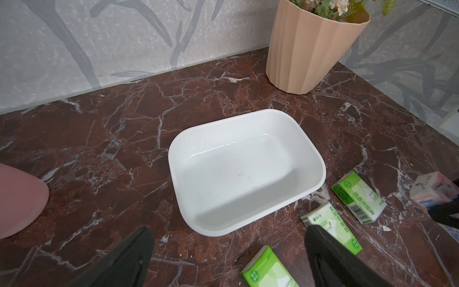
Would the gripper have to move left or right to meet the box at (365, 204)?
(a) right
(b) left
a
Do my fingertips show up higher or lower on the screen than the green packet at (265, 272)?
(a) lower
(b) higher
b
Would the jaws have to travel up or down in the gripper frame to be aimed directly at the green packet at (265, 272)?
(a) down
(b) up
a
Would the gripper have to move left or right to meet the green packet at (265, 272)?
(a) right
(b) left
a
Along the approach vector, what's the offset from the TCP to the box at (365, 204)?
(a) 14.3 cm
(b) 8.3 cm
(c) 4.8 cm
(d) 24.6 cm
a
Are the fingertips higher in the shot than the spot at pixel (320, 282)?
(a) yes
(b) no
a
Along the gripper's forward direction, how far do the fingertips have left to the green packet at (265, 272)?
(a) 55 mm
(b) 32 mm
a
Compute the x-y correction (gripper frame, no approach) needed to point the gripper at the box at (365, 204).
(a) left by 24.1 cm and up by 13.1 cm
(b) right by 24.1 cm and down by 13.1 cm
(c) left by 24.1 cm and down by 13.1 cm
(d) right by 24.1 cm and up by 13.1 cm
b
